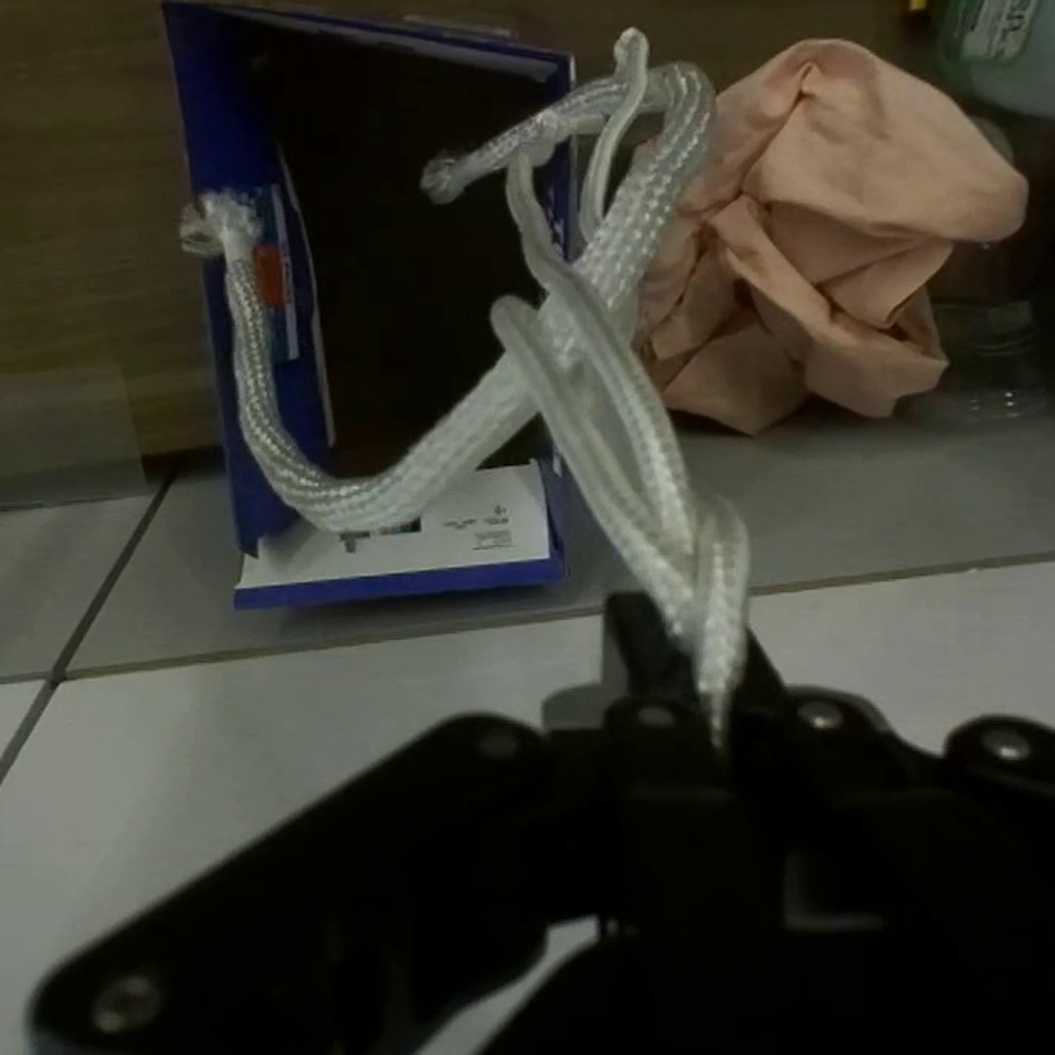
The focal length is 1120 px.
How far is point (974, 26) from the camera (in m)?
0.615
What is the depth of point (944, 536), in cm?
57.4
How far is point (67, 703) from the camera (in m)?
0.530
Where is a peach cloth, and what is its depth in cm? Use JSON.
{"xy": [857, 179], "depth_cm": 58.6}
